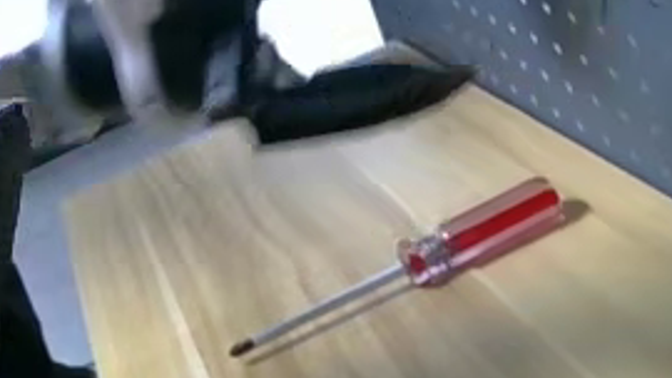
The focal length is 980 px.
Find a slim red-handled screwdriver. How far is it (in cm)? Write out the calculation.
Location: (526, 212)
Endpoints: (231, 357), (557, 197)
Apparent size = √((557 − 231)² + (357 − 197)²) = 363 px
Real size ≈ 18.0 cm
Distance = focal length × real size ÷ apparent size = 980 × 18.0 ÷ 363 = 48.6 cm
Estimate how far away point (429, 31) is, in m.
0.70
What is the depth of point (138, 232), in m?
0.64
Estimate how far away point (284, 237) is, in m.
0.56
